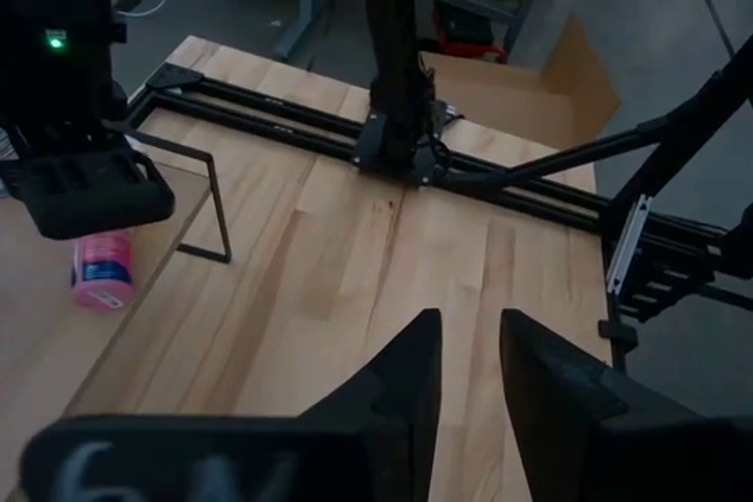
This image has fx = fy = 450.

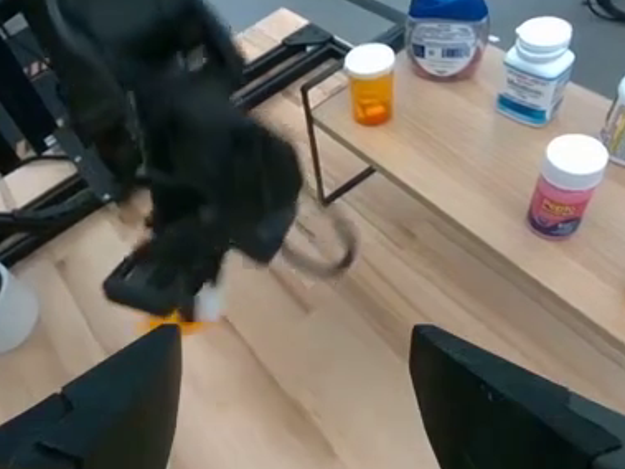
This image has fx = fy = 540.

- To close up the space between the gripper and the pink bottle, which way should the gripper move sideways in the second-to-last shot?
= left
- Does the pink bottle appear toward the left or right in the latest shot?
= right
